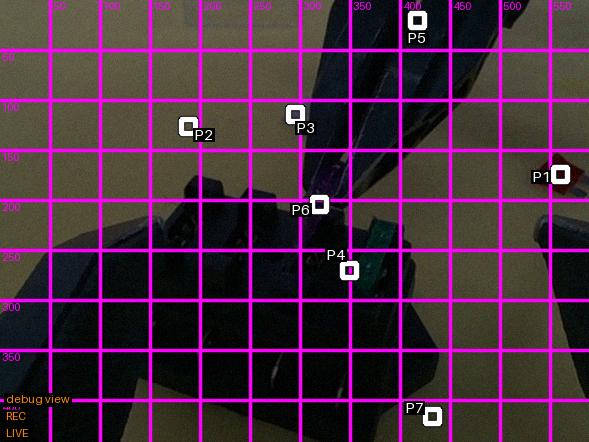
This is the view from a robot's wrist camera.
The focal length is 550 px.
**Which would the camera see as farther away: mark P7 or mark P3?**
mark P3

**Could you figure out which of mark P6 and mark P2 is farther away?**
mark P2

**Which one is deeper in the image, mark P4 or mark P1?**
mark P1

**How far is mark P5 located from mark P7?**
9.0 cm

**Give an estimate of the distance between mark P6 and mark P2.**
11.7 cm

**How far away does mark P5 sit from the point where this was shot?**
11.7 cm

